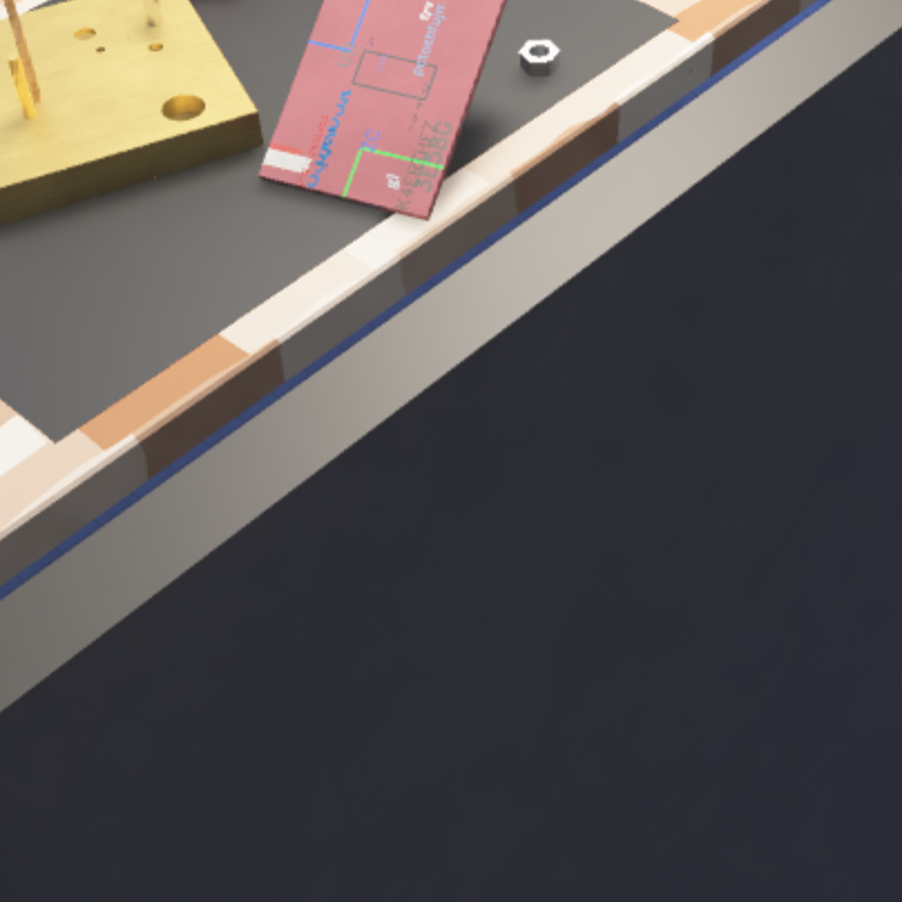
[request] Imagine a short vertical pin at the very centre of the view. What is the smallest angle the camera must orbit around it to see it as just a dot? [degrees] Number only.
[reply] 42
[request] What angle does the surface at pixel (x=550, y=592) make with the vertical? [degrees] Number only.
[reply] 0
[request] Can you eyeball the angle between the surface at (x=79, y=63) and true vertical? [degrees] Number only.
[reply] 90
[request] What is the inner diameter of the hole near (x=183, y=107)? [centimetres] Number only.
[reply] 2
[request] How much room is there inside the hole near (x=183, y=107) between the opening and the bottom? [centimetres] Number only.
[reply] 1
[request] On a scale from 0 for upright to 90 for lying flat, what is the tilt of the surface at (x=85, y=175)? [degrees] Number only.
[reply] 1
